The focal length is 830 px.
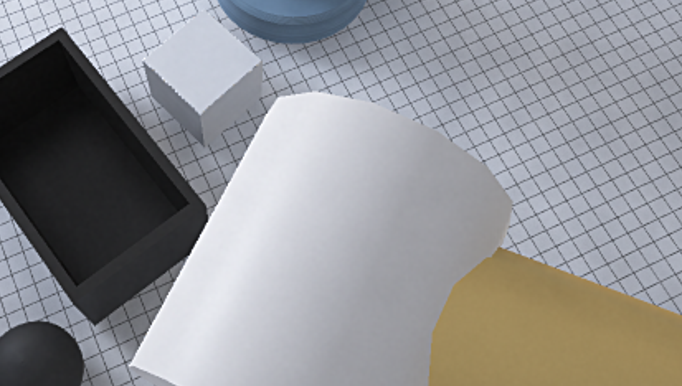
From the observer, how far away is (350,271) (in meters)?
0.230

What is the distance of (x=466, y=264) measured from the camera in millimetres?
250

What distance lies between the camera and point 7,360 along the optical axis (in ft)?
1.477

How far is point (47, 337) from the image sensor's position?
462 millimetres

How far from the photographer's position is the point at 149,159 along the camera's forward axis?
50.0cm

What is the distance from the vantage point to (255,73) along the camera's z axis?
1.751ft

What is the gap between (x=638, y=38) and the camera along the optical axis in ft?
2.050
